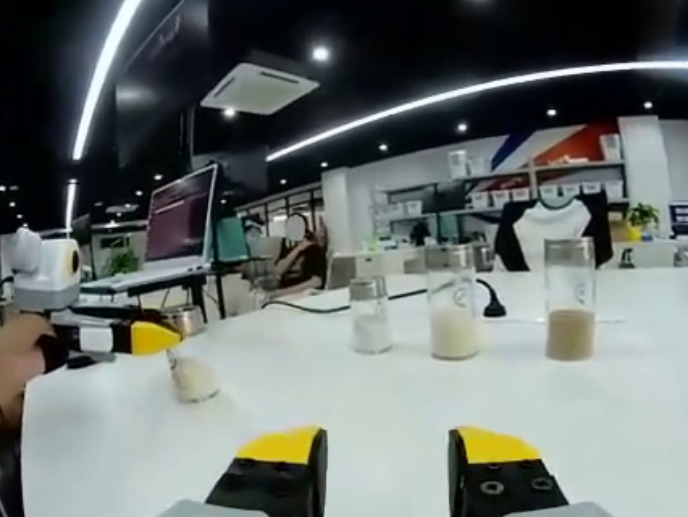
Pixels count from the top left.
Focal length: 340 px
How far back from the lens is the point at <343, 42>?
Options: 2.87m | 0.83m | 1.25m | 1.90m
2.87m
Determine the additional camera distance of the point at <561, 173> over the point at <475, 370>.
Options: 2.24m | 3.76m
3.76m
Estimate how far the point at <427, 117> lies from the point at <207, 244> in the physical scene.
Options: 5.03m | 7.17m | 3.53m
5.03m
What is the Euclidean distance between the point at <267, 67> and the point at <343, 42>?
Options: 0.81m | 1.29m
0.81m
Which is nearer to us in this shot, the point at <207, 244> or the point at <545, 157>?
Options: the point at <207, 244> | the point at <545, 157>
the point at <207, 244>
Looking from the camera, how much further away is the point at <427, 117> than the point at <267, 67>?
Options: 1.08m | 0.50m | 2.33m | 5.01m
2.33m
